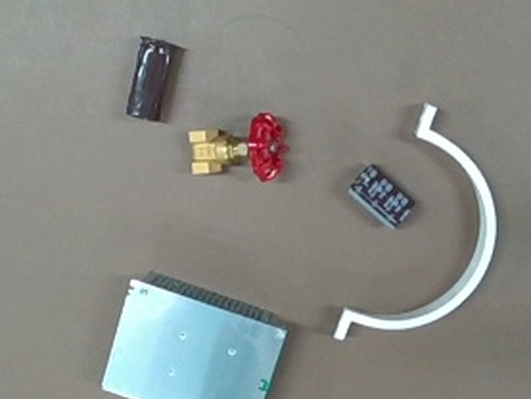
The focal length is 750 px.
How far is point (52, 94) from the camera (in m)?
0.602
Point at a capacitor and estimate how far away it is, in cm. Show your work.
Pixel: (154, 81)
Endpoints: (143, 120), (162, 41)
Size in pixels = sqrt((162 - 143)^2 + (120 - 41)^2) = 81 px
Real size: about 6.1 cm
Distance = focal length * real size / size in pixels = 750 * 6.1 / 81 = 56.5 cm
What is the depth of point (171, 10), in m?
0.583
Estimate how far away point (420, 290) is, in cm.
61.3
